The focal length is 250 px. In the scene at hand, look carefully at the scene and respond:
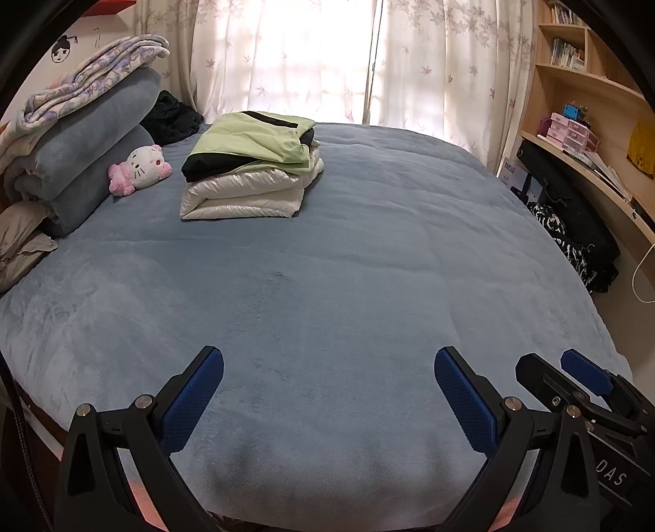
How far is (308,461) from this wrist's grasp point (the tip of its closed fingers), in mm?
159

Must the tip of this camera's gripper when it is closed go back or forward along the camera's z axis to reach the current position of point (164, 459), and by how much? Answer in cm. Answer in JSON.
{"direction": "back", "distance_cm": 8.8}

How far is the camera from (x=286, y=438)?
21.4cm

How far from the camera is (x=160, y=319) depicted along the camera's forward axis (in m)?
0.301

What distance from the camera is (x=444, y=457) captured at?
196 millimetres

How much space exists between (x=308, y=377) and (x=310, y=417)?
4.7cm

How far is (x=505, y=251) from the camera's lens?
47.5cm

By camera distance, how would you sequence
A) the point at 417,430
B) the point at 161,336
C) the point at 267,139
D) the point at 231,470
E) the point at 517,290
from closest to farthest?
the point at 231,470
the point at 417,430
the point at 161,336
the point at 517,290
the point at 267,139

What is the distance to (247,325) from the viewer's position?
31.4 cm

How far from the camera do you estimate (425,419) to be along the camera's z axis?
232mm

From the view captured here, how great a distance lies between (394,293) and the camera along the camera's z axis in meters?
0.369

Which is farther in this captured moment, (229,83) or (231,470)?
(229,83)

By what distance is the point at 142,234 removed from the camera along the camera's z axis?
444mm

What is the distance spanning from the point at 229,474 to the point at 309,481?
7.8 cm

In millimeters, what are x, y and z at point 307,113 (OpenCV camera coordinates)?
(-99, -889, 1152)

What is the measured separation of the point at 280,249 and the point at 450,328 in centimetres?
30.3

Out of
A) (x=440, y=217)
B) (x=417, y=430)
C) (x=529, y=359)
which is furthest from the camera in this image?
(x=440, y=217)

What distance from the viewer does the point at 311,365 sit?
28.1 centimetres

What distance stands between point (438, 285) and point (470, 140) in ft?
3.885

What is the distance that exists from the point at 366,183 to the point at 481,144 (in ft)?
3.111

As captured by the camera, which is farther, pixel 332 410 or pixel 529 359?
pixel 332 410

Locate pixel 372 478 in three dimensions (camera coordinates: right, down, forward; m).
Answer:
(0.045, 0.195, 0.185)

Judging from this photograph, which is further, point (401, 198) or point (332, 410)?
point (401, 198)

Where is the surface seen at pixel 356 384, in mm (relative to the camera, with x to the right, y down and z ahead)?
(34, 120, 265)

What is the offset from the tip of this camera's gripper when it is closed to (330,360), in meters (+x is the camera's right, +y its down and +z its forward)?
(0.005, 0.063, 0.155)

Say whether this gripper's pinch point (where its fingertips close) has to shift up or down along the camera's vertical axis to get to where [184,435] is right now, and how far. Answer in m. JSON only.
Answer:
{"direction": "down", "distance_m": 0.022}

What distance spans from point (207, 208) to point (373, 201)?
0.373m
